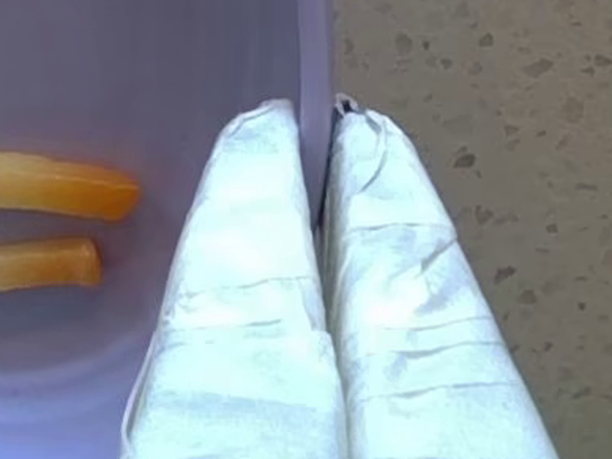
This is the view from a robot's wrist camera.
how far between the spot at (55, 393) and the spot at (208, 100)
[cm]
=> My estimate is 7.0 centimeters.
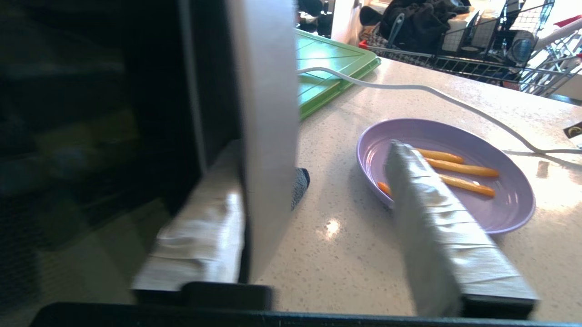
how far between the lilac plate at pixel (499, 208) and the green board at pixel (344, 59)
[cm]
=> My estimate is 38.2 centimeters.
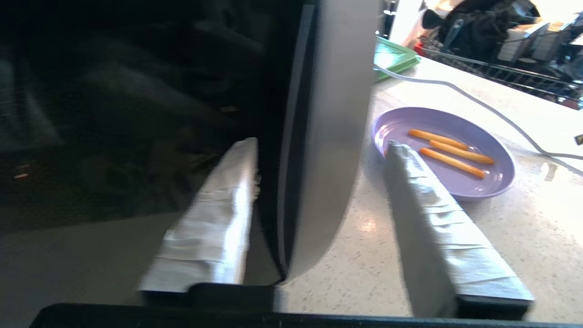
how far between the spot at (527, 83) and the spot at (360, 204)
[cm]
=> My estimate is 99.8 centimeters.
